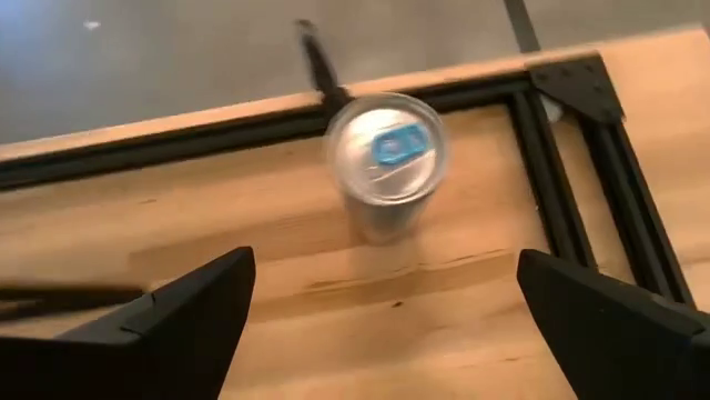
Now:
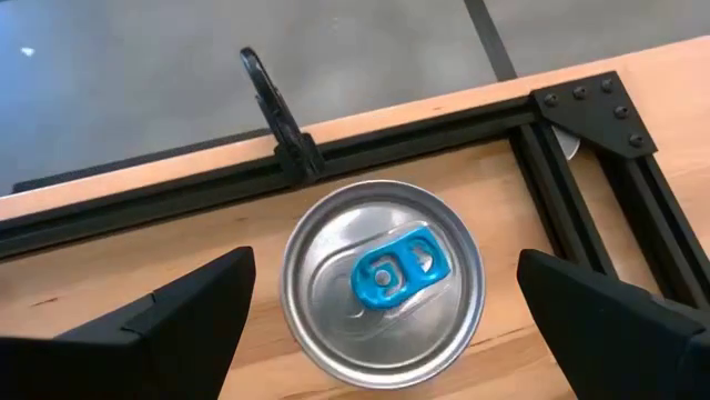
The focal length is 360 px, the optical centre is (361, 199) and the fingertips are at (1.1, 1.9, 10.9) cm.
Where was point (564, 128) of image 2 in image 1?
[551, 96]
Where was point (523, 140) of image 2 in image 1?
[516, 105]
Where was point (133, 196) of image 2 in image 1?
[206, 129]
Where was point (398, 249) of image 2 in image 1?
[400, 134]
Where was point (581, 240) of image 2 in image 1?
[554, 185]
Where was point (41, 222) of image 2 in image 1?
[131, 146]
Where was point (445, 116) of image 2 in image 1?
[454, 81]
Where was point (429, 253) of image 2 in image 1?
[418, 138]
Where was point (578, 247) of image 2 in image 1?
[551, 190]
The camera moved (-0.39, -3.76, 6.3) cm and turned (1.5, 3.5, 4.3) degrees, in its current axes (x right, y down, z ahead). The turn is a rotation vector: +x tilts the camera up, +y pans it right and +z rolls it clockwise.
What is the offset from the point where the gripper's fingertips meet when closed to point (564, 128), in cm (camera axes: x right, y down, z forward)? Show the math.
In image 1: (551, 96)
Lens distortion: small
With the camera's turn undone = (551, 96) rotated by (-1.5, -3.5, -4.3) degrees = (515, 96)
Shift in x = 515 − 564 = -49 px
Pixels from centre = 515 − 361 = 154 px
Depth = (focal length × move right − pixels from centre × move ahead) ÷ shift = (360 × (-0.39) − 154 × 6.3) ÷ (-49) = (-140.4 − 970.2) ÷ (-49) = -1110.6 ÷ (-49) = 22.7 cm
Right of the camera = (x − centre x) × depth ÷ focal length = (564 − 361) × 22.7 ÷ 360 = 12.8 cm
Down from the camera = (y − centre y) × depth ÷ focal length = (128 − 199) × 22.7 ÷ 360 = -4.5 cm
From the fingertips = (right, down, depth) − fingertips = (12.8, -4.5, 22.7) − (1.1, 1.9, 10.9) = (11.7, -6.4, 11.8) cm
If I closed now, would that point be between the fingertips? no
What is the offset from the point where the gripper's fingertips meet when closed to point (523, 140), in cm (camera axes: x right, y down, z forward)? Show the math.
In image 1: (516, 105)
Lens distortion: small
With the camera's turn undone = (516, 105) rotated by (-1.5, -3.5, -4.3) degrees = (483, 107)
Shift in x = 483 − 523 = -40 px
Pixels from centre = 483 − 361 = 122 px
Depth = (focal length × move right − pixels from centre × move ahead) ÷ shift = (360 × (-0.39) − 122 × 6.3) ÷ (-40) = (-140.4 − 768.6) ÷ (-40) = -909 ÷ (-40) = 22.7 cm
Right of the camera = (x − centre x) × depth ÷ focal length = (523 − 361) × 22.7 ÷ 360 = 10.2 cm
Down from the camera = (y − centre y) × depth ÷ focal length = (140 − 199) × 22.7 ÷ 360 = -3.7 cm
From the fingertips = (right, down, depth) − fingertips = (10.2, -3.7, 22.7) − (1.1, 1.9, 10.9) = (9.1, -5.6, 11.8) cm
If I closed now, would that point be between the fingertips? no
